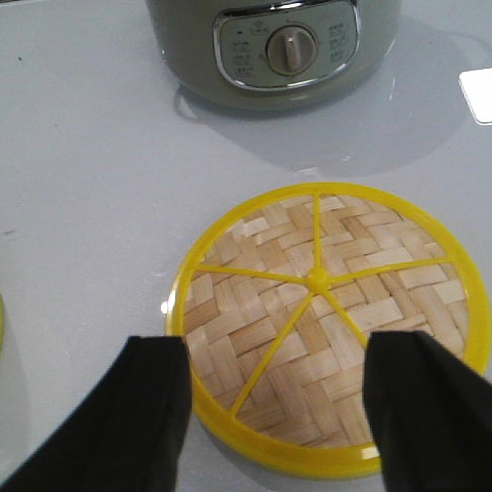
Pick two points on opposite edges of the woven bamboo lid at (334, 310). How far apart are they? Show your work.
Physical span ≈ 21.8 cm
Edge pixels: (208, 428), (433, 219)
Span in pixels = sqrt((433 - 208)^2 + (428 - 219)^2) = 307 px
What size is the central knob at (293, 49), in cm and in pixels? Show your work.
Physical span ≈ 4.1 cm
Edge pixels: (266, 56), (315, 44)
Span in pixels = sqrt((315 - 266)^2 + (56 - 44)^2) = 50 px
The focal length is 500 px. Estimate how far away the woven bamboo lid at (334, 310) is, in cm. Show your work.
Depth = focal length * physical span / span in pixels = 500 * 21.8 / 307 = 35.5 cm
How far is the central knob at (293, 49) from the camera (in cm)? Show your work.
Depth = focal length * physical span / span in pixels = 500 * 4.1 / 50 = 41.0 cm
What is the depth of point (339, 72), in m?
0.445
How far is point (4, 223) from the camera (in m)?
0.453
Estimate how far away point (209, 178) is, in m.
0.459
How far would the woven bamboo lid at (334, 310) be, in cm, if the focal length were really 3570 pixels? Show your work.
Depth = focal length * physical span / span in pixels = 3570 * 21.8 / 307 = 253.5 cm
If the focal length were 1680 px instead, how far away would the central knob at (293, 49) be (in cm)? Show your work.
Depth = focal length * physical span / span in pixels = 1680 * 4.1 / 50 = 137.8 cm
